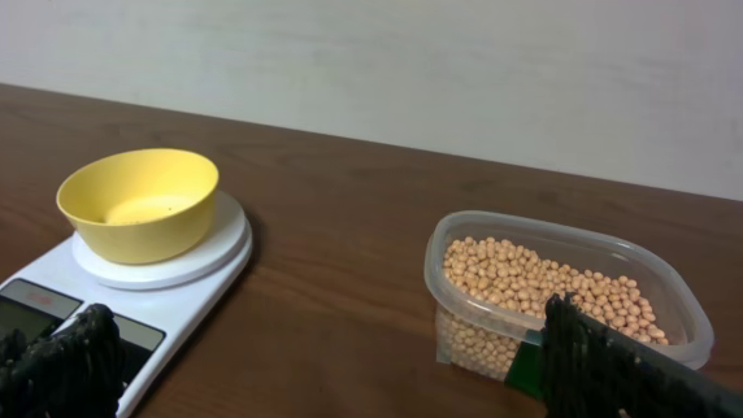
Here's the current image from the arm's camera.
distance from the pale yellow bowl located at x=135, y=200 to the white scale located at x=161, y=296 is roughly 10.5 centimeters
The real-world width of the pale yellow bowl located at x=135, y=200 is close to 11.0 centimeters.
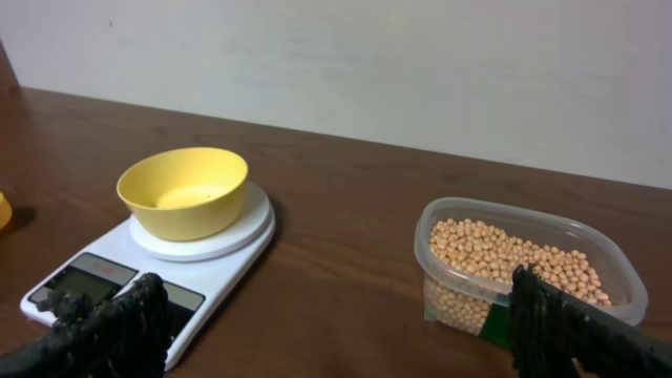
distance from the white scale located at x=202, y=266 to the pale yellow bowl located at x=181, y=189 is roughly 10.4 centimeters
